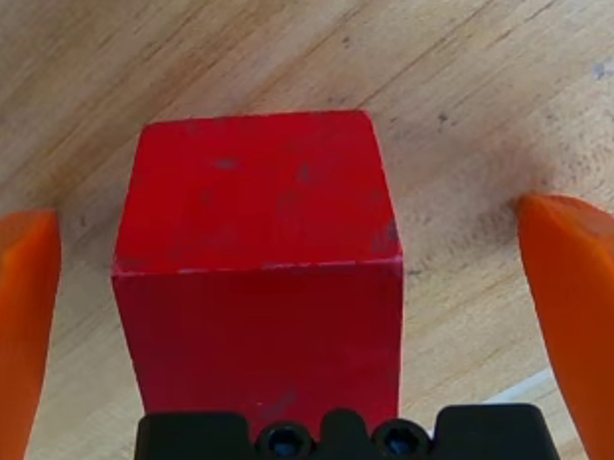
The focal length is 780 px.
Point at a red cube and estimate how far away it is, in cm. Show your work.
Location: (259, 255)
Endpoints: (113, 281), (401, 268)
Size in pixels = sqrt((401 - 113)^2 + (281 - 268)^2) = 288 px
Physical size ≈ 3.7 cm
Depth = focal length * physical size / size in pixels = 780 * 3.7 / 288 = 10.0 cm
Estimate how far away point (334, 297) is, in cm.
10.3
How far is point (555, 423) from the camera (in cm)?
18.6
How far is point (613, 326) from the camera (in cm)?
10.7
